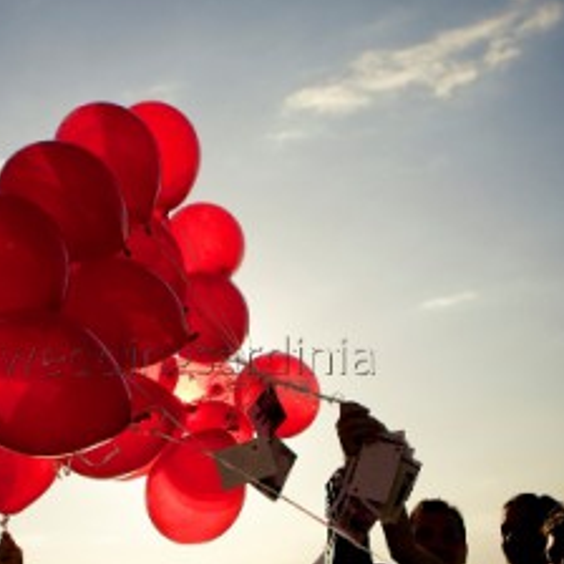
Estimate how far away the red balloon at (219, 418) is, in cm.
283.0
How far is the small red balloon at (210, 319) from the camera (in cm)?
284.3
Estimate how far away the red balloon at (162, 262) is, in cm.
267.8
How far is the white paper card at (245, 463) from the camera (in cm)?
185.7
